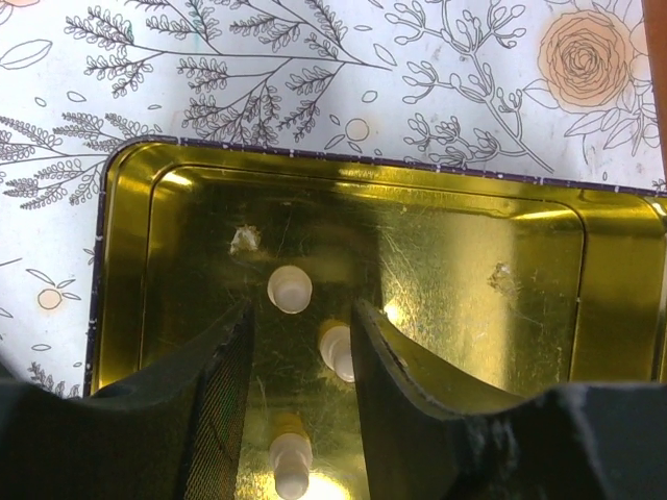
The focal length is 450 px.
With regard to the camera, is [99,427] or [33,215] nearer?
[99,427]

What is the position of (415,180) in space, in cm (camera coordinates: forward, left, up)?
(15.2, -2.7, 2.3)

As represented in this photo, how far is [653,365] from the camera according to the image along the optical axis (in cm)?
14.7

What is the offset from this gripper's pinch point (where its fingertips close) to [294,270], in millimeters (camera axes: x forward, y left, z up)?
(19, 5, 12)

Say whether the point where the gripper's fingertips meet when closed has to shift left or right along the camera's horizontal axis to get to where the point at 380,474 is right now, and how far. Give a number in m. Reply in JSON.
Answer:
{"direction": "right", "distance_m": 0.020}

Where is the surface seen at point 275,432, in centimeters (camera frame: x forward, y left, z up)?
(17.3, 2.3, -7.1)

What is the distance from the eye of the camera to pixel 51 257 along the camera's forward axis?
0.164 metres

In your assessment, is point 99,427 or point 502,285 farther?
point 502,285

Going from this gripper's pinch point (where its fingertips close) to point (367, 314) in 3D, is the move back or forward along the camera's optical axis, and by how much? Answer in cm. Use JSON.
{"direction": "back", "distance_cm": 2.2}

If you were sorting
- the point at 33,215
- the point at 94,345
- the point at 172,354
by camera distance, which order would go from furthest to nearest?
the point at 33,215 → the point at 94,345 → the point at 172,354

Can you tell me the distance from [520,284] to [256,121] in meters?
0.121

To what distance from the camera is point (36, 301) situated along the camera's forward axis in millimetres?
163

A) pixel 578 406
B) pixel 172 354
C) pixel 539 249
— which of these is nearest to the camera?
pixel 578 406

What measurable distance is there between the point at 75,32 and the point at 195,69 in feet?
0.151

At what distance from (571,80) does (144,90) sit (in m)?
0.168

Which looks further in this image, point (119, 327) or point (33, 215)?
point (33, 215)

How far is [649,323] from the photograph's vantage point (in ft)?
0.492

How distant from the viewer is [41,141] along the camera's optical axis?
16.2 centimetres

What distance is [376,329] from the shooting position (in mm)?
112

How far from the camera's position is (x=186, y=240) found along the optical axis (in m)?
0.165

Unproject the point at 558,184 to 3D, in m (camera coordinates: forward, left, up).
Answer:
(0.131, -0.063, 0.018)

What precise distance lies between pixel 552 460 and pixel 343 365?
0.118 meters

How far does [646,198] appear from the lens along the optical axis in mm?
136

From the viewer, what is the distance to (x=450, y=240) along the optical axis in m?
0.178

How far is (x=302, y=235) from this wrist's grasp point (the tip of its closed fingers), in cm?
3.4

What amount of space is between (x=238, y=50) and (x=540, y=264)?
0.144 metres

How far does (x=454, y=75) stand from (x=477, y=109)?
0.016 m
